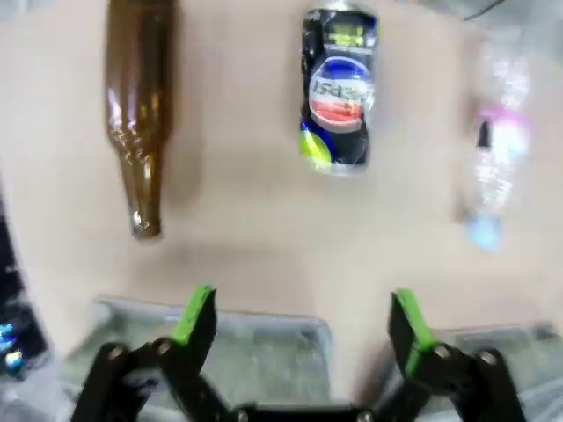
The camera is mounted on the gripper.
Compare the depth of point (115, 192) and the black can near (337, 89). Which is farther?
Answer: point (115, 192)
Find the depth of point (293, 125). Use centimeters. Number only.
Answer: 24.9
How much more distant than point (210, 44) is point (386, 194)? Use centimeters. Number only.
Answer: 4.4
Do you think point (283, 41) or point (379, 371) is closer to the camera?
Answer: point (283, 41)
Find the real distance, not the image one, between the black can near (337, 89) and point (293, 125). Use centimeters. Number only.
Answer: 6.0
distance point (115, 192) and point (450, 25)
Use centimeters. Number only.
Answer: 33.8
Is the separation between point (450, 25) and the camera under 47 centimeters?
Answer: Yes.
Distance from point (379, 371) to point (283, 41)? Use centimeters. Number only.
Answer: 35.7
